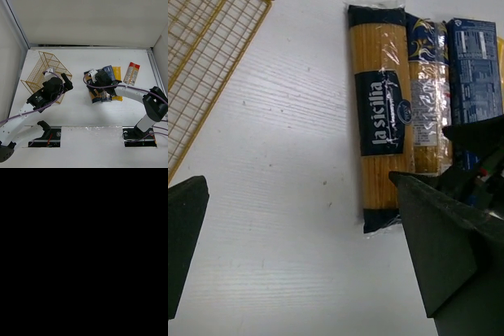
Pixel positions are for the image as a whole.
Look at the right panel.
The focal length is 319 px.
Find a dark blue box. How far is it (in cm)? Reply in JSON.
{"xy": [472, 70], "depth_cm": 43.8}
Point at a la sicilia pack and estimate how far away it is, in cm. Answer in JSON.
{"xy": [380, 111], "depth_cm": 38.4}
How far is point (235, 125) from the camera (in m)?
0.341
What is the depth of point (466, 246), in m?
0.083
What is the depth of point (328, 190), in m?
0.384
